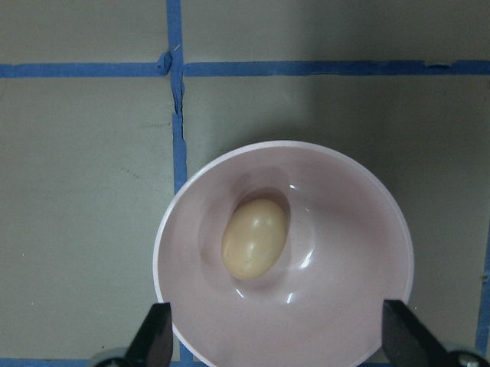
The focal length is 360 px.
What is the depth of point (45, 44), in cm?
25.3
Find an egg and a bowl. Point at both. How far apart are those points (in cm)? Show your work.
Egg: pixel (256, 231), depth ≈ 24.3 cm
Bowl: pixel (310, 313), depth ≈ 25.3 cm
Difference in the image plane ≈ 7.1 cm
Depth difference = 25.3 - 24.3 = 1.0 cm
Distance = √(difference in the image plane² + depth difference²) = √(7.1² + 1.0²) = 7.2 cm
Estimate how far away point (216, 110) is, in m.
0.259
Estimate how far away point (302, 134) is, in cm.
26.1
